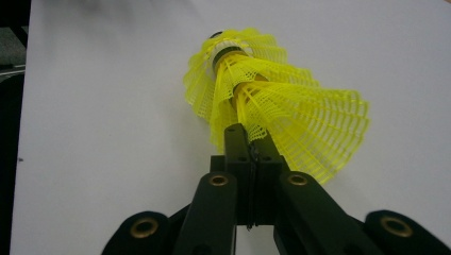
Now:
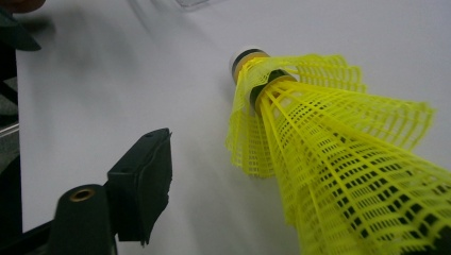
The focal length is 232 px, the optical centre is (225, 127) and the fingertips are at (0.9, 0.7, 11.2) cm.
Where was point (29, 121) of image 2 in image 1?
[37, 39]
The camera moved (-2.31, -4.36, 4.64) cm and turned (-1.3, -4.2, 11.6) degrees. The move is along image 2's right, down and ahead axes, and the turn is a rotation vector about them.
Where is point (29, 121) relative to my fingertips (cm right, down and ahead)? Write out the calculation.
Same point in image 1: (37, 39)
Lens distortion: small
Without the rotation = (37, 39) rotated by (1.3, 4.2, -11.6) degrees = (49, 74)
Parallax in y = 74 - 121 = -47 px
Pixels from centre = 74 - 127 = -53 px
Depth = (focal length × move down - pixels from centre × move ahead) / parallax = (232 × (-4.36) - (-53) × 4.64) / (-47) = (-1011.52 - (-245.92)) / (-47) = -765.6 / (-47) = 16.3 cm
Right of the camera = (x - centre x) × depth / focal length = (29 - 225) × 16.3 / 232 = -13.8 cm
Down from the camera = (y - centre y) × depth / focal length = (121 - 127) × 16.3 / 232 = -0.4 cm
From the fingertips = (right, down, depth) - fingertips = (-13.8, -0.4, 16.3) - (0.9, 0.7, 11.2) = (-14.7, -1.1, 5.1) cm
Is that point where the fingertips would close? no
